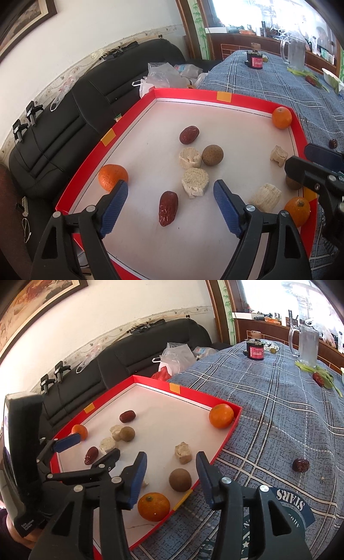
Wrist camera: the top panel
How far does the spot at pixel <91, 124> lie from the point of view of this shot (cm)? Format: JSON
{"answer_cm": 72.8}
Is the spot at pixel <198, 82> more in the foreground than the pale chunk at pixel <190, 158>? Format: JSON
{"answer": false}
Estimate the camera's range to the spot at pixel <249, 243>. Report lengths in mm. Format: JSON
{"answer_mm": 40}
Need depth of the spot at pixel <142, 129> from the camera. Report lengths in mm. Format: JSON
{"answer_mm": 197}
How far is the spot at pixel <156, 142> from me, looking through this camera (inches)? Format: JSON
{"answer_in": 6.8}
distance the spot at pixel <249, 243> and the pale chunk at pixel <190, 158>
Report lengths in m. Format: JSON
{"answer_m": 0.097}
